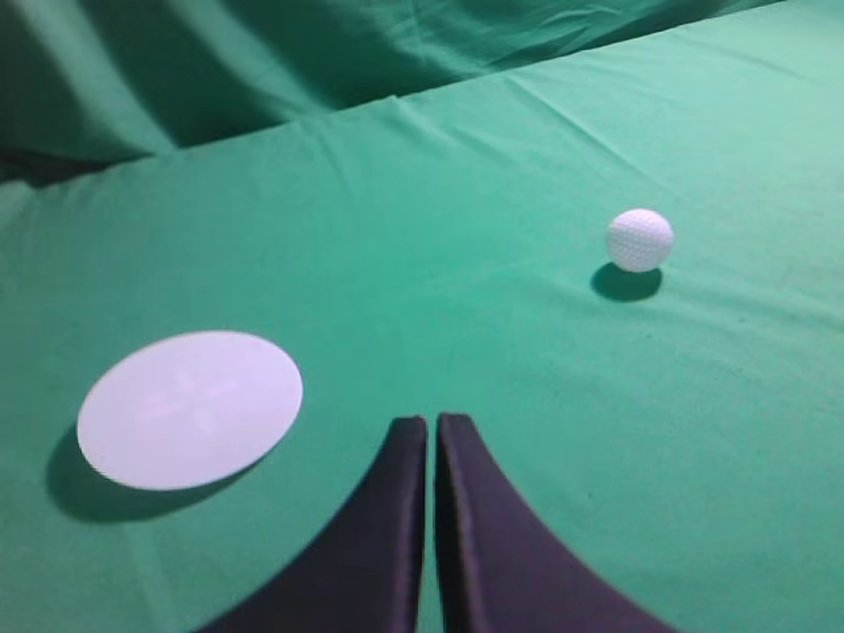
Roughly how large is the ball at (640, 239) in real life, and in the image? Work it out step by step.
Actual size: about 4.0 cm
Endpoints: (640, 209), (640, 272)
Size in the image = 272 - 209 = 63 px
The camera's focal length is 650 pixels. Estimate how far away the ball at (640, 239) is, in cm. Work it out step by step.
Distance = focal length * actual size / size in the image = 650 * 4.0 / 63 = 41.3 cm
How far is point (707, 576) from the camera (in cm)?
26.4
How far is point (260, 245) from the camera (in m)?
0.516
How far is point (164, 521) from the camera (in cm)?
31.7
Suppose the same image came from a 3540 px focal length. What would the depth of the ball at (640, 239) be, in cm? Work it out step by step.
Distance = focal length * actual size / size in the image = 3540 * 4.0 / 63 = 224.8 cm
